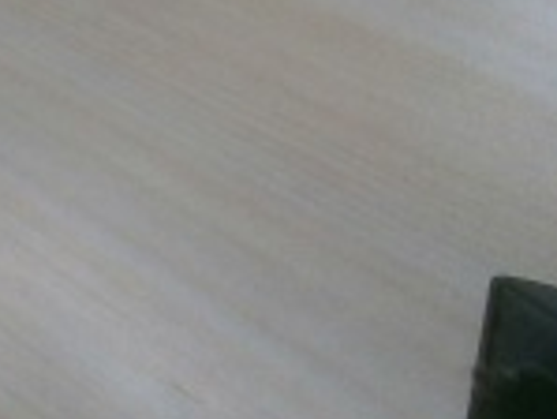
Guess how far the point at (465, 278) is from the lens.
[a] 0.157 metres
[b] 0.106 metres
[a]
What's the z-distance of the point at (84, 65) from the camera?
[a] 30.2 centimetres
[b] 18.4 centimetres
[b]
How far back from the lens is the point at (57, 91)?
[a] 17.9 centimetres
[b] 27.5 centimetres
[a]
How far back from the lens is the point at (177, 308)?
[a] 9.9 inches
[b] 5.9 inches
[b]
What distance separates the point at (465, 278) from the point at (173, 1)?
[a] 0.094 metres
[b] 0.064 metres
[a]
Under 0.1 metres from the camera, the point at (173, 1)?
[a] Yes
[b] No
[b]
